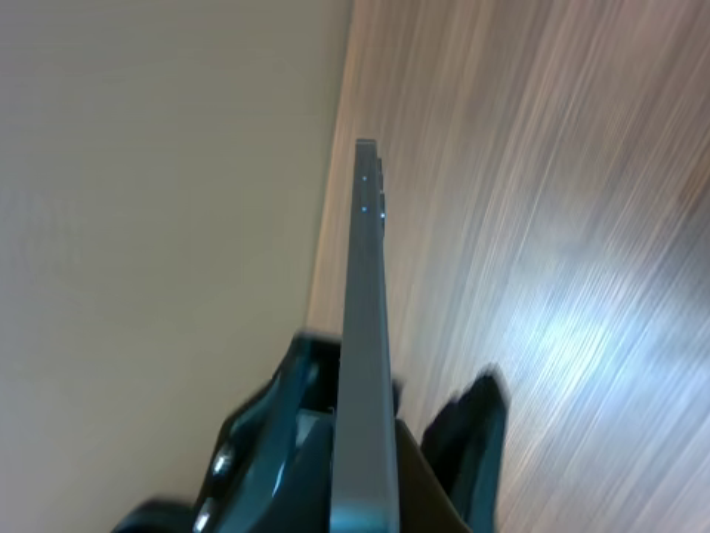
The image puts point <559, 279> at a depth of 422mm.
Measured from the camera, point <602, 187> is 375mm away.
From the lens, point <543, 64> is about 387mm away.
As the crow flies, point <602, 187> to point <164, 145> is 404mm.
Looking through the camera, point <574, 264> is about 408mm away.
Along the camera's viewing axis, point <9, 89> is 375mm out.
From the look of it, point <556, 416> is 457mm from the camera.
